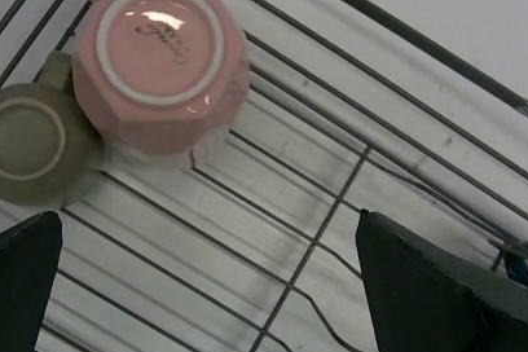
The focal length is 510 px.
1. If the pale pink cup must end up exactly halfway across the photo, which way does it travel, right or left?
right
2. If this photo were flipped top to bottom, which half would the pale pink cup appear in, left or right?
left
